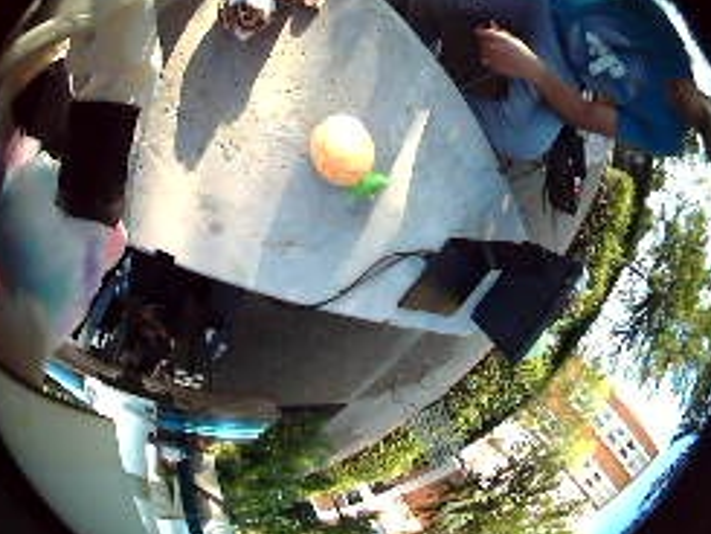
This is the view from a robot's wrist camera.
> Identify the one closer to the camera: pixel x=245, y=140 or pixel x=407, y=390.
pixel x=245, y=140
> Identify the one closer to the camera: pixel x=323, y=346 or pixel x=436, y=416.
pixel x=323, y=346
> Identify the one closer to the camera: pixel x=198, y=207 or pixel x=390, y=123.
pixel x=198, y=207
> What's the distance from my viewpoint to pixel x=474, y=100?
48 cm
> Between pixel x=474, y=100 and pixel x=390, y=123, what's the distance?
40 cm
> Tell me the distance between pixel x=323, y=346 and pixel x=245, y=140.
143 cm
